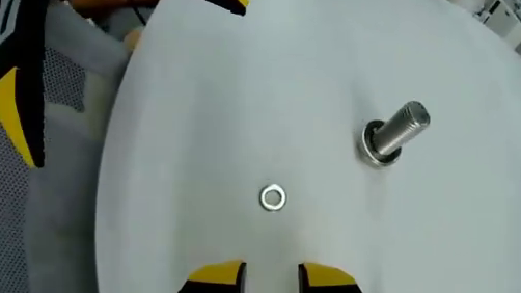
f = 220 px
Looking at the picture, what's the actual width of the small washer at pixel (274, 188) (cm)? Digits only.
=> 1.9
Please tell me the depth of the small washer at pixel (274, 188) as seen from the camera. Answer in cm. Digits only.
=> 15.9
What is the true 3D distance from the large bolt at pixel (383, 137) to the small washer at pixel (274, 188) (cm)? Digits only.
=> 8.6
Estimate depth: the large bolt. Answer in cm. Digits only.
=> 13.5
